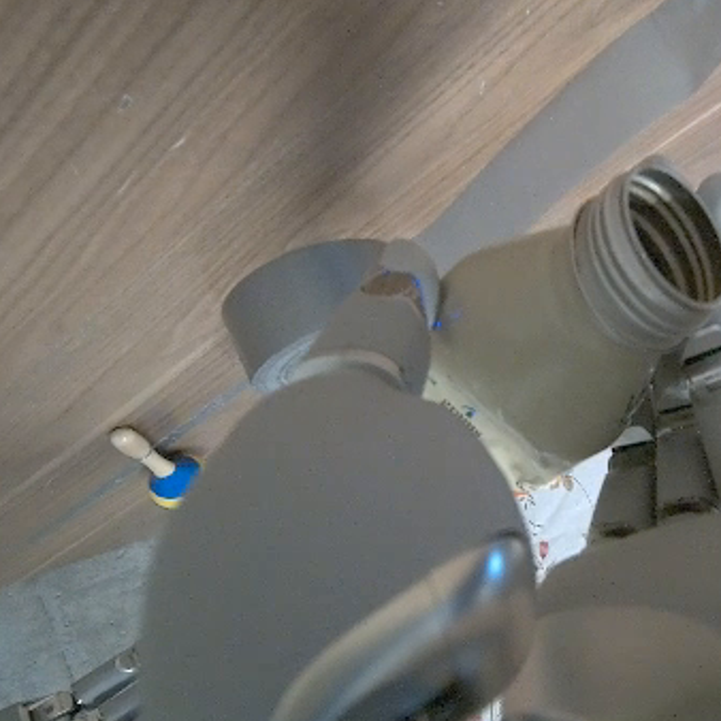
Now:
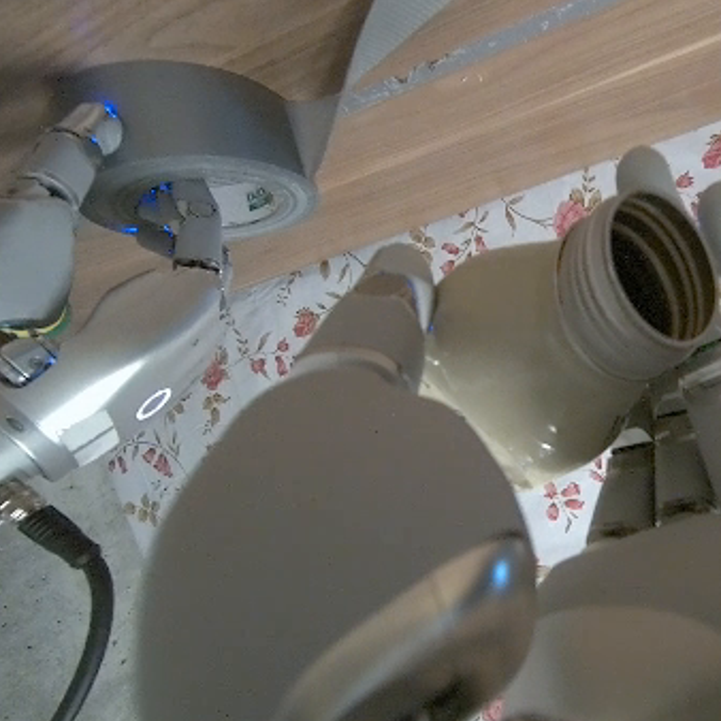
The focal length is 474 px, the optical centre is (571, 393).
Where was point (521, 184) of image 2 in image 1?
hidden
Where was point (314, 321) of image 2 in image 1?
hidden
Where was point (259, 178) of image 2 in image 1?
hidden
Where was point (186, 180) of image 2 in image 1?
hidden
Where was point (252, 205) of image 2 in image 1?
hidden
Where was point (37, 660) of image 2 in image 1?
out of view
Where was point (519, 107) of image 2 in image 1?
[575, 198]
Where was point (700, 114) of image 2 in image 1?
out of view
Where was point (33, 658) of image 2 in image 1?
out of view
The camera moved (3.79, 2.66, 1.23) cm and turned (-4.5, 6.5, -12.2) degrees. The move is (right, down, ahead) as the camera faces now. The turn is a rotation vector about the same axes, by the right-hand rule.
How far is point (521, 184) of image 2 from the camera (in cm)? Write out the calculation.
Match in image 1: hidden, so can't triangulate
Estimated depth ≈ 56.8 cm
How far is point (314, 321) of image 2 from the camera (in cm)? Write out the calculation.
Match in image 1: hidden, so can't triangulate
Estimated depth ≈ 67.5 cm
